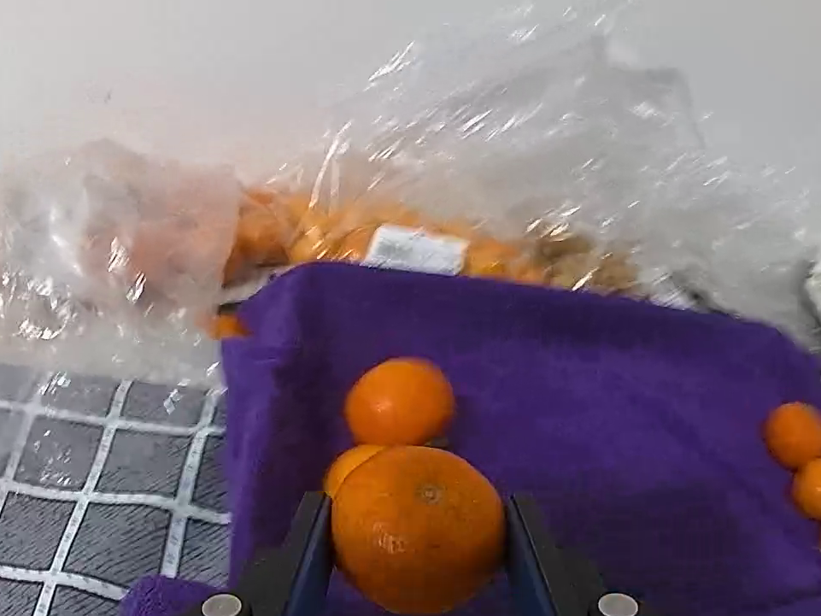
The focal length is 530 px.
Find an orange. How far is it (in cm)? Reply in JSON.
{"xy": [419, 530], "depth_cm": 10.1}
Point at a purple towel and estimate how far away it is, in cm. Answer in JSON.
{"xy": [618, 411], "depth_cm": 26.5}
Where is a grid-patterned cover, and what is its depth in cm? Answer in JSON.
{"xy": [43, 488], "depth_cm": 17.0}
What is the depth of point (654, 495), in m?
0.221
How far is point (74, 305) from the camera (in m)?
0.216
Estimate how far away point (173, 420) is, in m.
0.210
